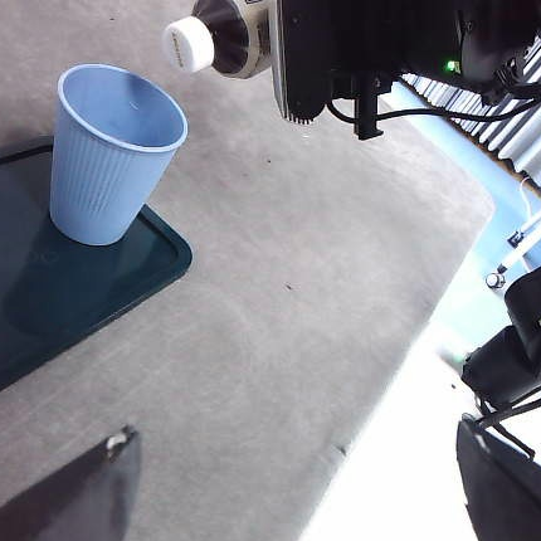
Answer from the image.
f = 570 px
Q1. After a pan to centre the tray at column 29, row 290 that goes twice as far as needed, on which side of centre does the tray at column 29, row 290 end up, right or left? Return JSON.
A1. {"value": "right"}

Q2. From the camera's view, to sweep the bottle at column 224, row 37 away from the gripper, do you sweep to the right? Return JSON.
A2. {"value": "no"}

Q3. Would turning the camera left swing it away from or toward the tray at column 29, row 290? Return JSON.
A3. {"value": "toward"}

